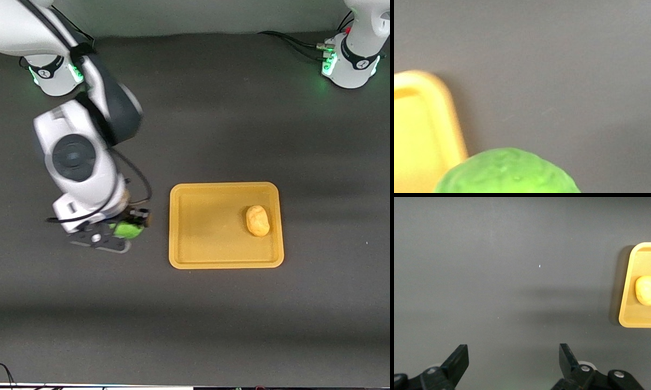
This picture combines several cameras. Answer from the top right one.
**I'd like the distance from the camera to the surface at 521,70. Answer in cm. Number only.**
38

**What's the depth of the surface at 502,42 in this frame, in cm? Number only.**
38

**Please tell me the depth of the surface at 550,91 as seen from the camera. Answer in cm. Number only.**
38

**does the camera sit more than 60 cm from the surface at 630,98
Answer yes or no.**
No.

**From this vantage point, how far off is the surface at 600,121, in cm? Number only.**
39

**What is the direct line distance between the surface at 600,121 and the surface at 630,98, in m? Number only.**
0.04

